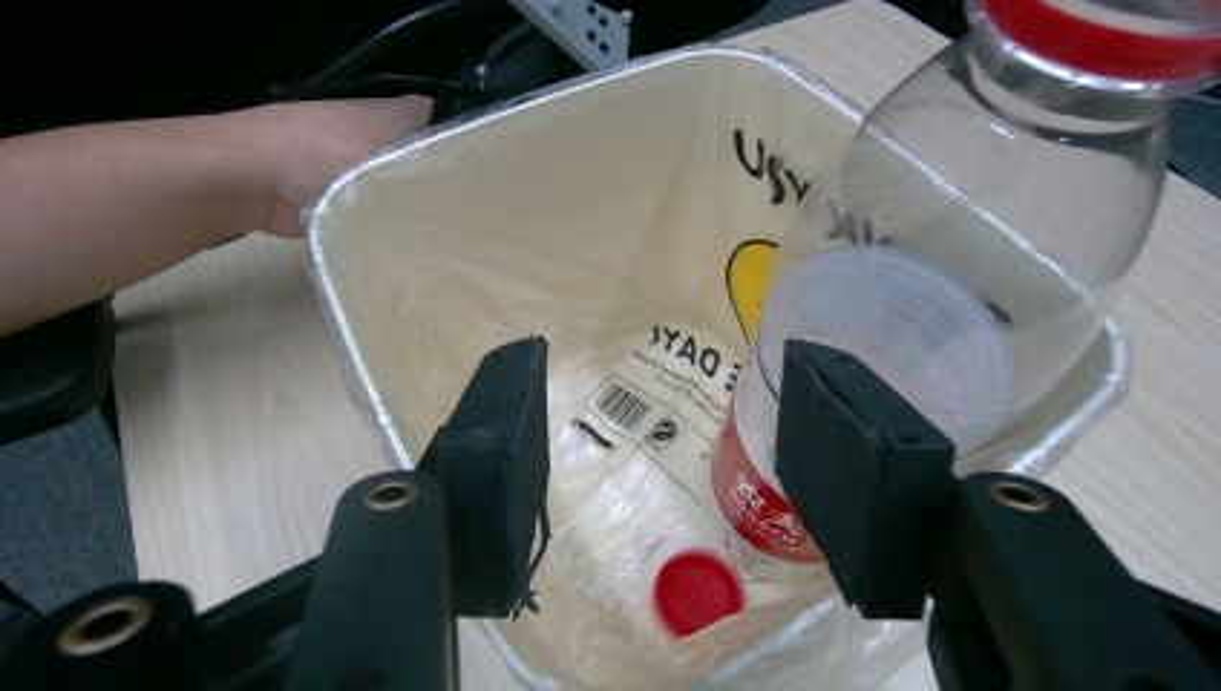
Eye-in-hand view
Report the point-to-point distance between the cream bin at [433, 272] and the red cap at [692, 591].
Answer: 15.2 centimeters.
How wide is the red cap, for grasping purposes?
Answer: 3.1 centimeters.
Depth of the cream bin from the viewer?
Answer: 20.8 centimeters.
